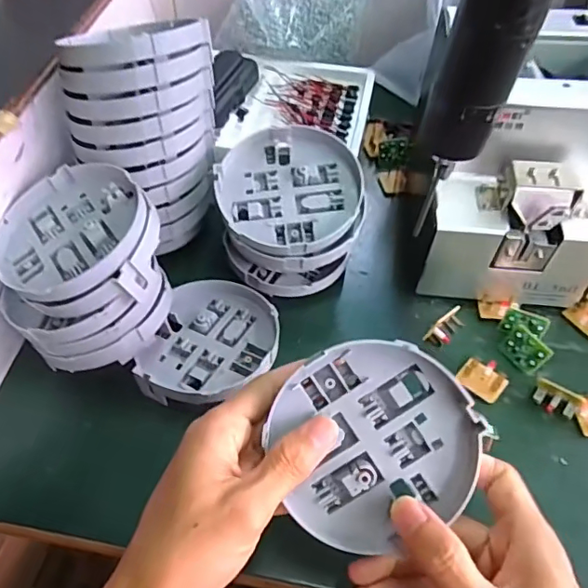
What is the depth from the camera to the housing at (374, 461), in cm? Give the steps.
Edge pixels: (261, 433), (488, 433)
True size parallel to the image plane ≈ 11.8 cm
Apparent size = 488 - 261 = 227 px
Focal length ≈ 520 px
Distance from the camera = focal length · true size / apparent size = 520 · 11.8 / 227 = 27.0 cm
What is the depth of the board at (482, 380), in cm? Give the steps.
Edge pixels: (465, 362), (501, 394)
True size parallel to the image plane ≈ 3.5 cm
Apparent size = √((501 - 465)² + (394 - 362)²) = 48 px
Distance from the camera = focal length · true size / apparent size = 520 · 3.5 / 48 = 37.9 cm
